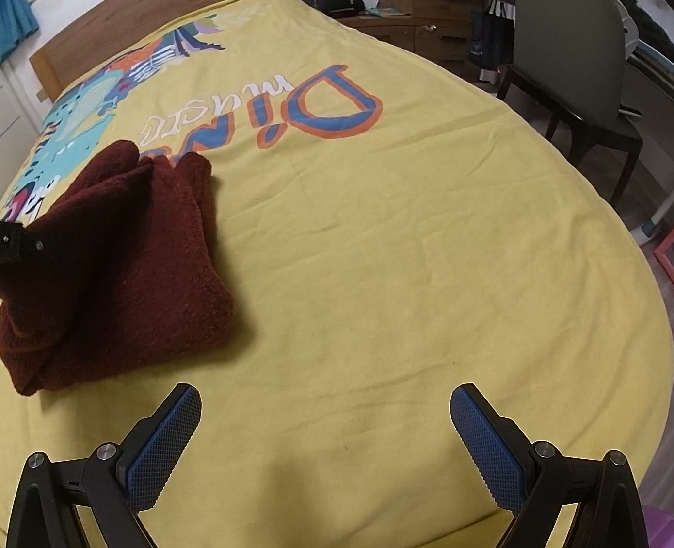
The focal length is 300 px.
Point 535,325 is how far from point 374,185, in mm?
That's roughly 178 millimeters.

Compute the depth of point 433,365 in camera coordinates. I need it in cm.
Depth: 17.7 centimeters.

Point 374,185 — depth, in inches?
Approximately 10.2 inches.

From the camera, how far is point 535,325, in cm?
Roughly 18.0 centimeters from the viewpoint.

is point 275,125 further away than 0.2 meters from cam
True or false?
true

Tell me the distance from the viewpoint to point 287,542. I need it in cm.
That's 12.5 centimeters.

